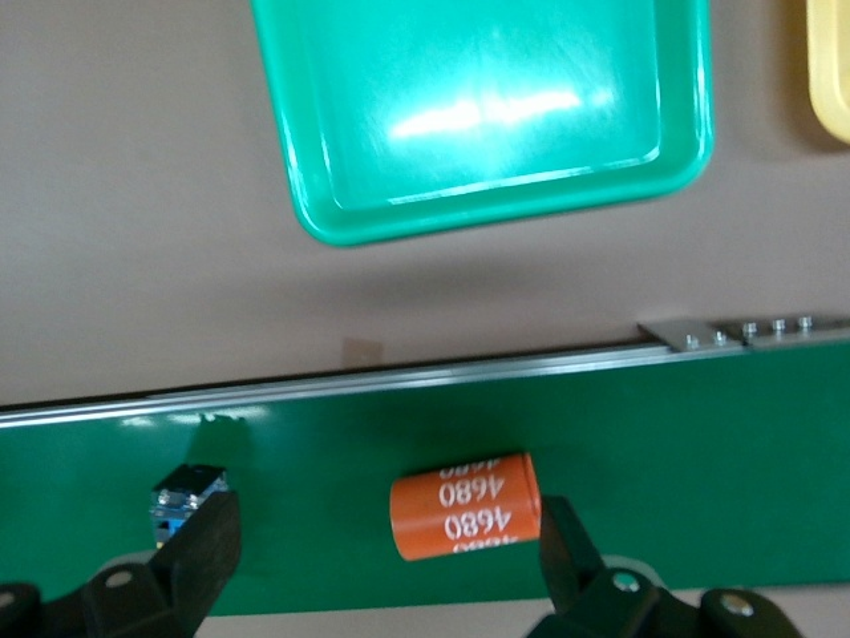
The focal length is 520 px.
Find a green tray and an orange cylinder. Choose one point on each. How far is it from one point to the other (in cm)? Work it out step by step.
Green tray: pixel (432, 116), depth ~ 32.3 cm
Orange cylinder: pixel (473, 505), depth ~ 27.5 cm
Difference in the image plane ~ 22.9 cm
Depth difference = 32.3 - 27.5 = 4.8 cm
Distance = sqrt(difference in the image plane**2 + depth difference**2) = sqrt(22.9**2 + 4.8**2) = 23.4 cm
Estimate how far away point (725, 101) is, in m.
0.308
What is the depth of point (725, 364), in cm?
27.7
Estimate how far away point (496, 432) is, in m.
0.295
